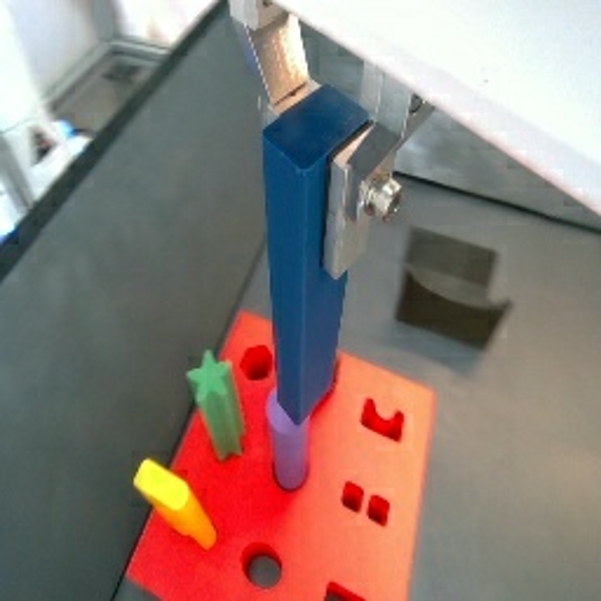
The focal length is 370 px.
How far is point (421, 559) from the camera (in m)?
0.364
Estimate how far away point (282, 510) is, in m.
0.340
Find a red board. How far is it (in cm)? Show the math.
Position in the image: (327, 505)
Opposite edges: (181, 445), (414, 544)
Size in pixels = √((414 - 181)² + (544 - 445)²) = 253 px
Physical size ≈ 23.2 cm
Depth = focal length × physical size / size in pixels = 370 × 23.2 / 253 = 33.9 cm
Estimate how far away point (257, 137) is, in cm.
57.7
